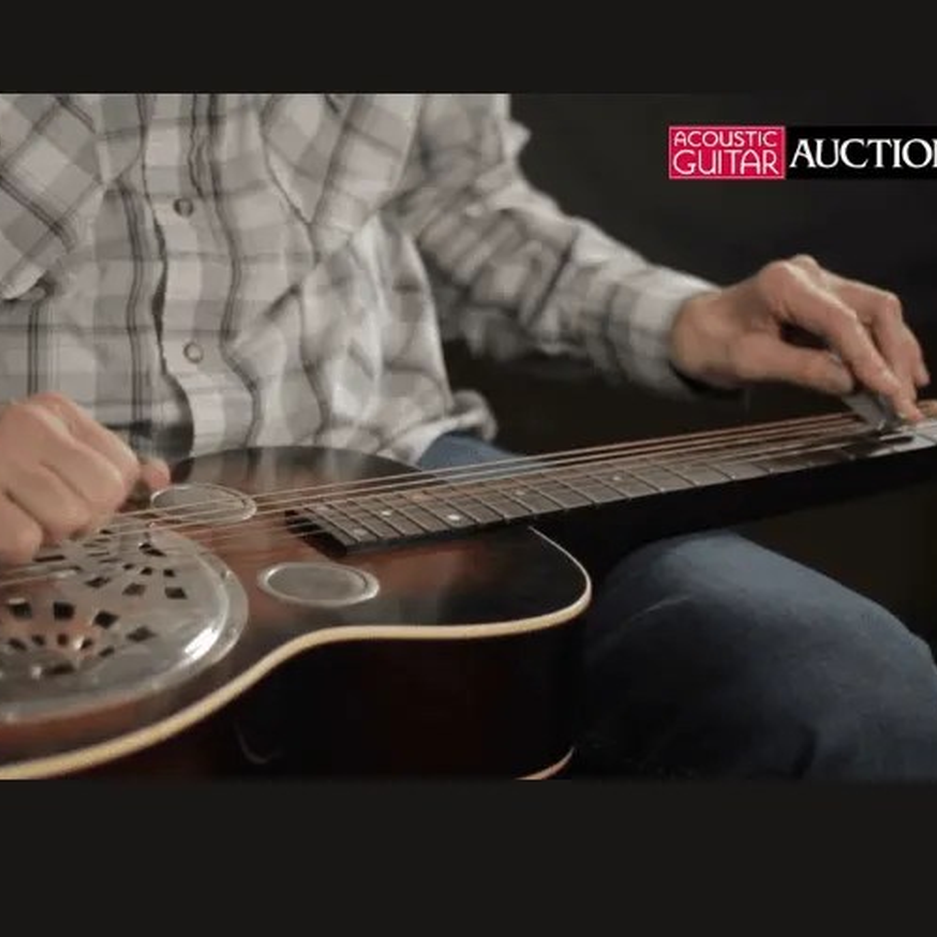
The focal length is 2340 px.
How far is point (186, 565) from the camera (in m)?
1.286
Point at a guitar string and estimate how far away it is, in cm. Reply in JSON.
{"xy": [520, 458], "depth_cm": 139.9}
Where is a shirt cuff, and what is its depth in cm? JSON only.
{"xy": [647, 334], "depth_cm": 146.4}
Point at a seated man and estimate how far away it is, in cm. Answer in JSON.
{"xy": [332, 338], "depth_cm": 144.8}
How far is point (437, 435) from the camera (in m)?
1.420
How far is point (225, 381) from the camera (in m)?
1.403
